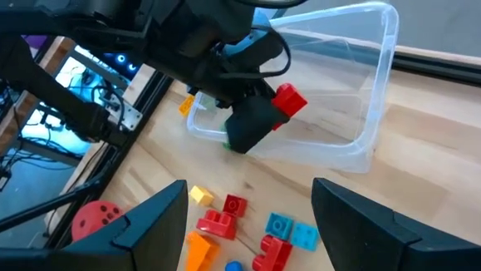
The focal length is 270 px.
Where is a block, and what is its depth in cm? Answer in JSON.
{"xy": [279, 224], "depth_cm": 40.7}
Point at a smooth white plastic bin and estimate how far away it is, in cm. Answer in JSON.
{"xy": [348, 110], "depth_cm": 43.2}
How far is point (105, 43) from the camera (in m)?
0.26
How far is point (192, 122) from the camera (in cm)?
45.1
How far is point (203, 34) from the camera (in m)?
0.24
